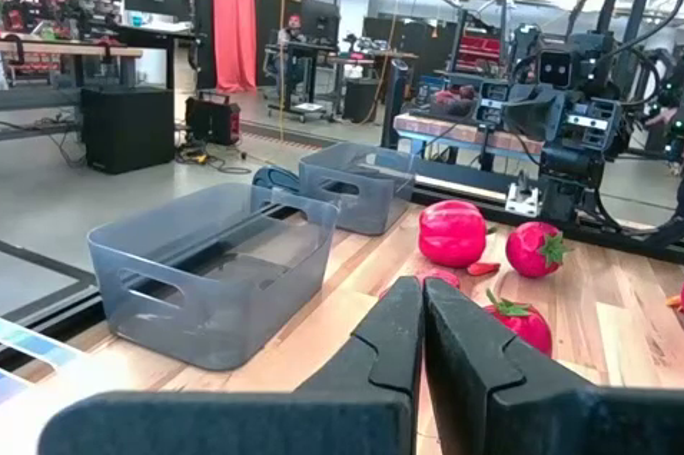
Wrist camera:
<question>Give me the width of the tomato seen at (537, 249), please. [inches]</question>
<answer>roughly 2.6 in</answer>
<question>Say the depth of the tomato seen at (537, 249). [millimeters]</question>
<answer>roughly 540 mm</answer>
